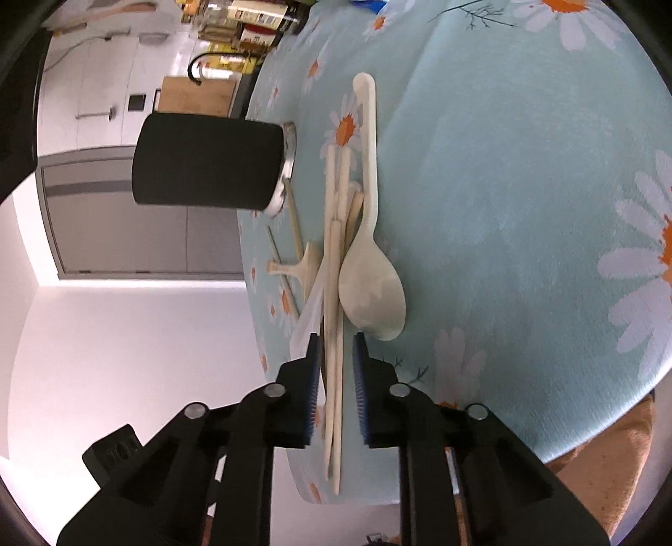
**How far does the white spoon seen at x=372, y=290 lie from the point of view of this shot?
[A] 0.05 metres
[B] 0.10 metres
[C] 0.02 metres**
[B]

**The spot at pixel x=287, y=347 or the spot at pixel x=452, y=335: which one is farther away from the camera?
[A] the spot at pixel x=287, y=347
[B] the spot at pixel x=452, y=335**
[A]

**Is the spot at pixel x=376, y=377 in excess of 0.21 metres from the lens?
[A] Yes
[B] No**
[B]

**Can you tell me which is farther away, the spot at pixel x=368, y=327 or the spot at pixel x=170, y=274?
[A] the spot at pixel x=170, y=274
[B] the spot at pixel x=368, y=327**
[A]

